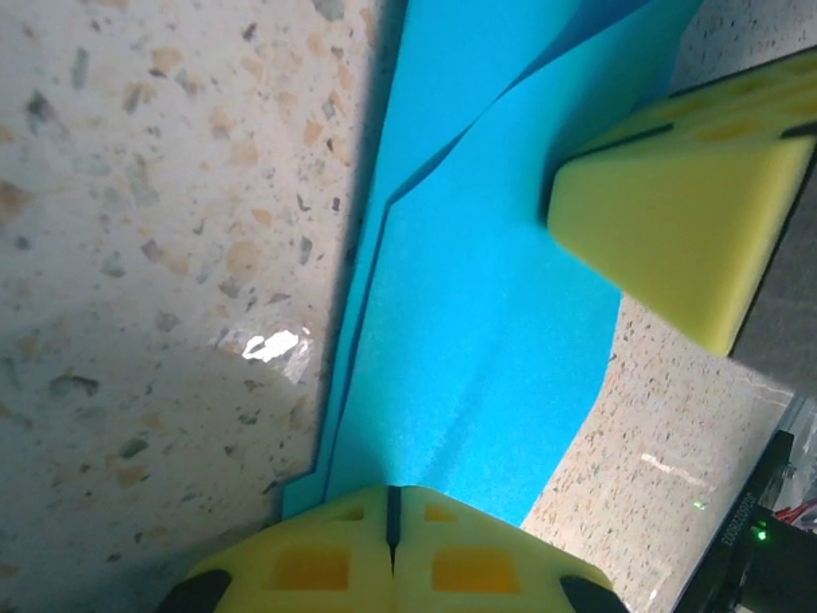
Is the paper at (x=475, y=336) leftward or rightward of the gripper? right
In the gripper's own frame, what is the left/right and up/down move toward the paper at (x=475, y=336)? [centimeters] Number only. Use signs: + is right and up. [1.5, 2.6]
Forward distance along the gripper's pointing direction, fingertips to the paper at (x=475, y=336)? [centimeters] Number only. 1.9
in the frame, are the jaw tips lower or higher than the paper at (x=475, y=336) lower
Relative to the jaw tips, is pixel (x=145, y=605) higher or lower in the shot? lower
